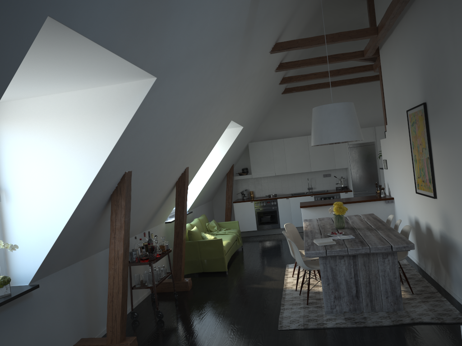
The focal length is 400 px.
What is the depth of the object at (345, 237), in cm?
484.0
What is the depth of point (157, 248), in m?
5.270
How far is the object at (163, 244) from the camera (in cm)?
562.4
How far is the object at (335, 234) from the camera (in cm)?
505.2
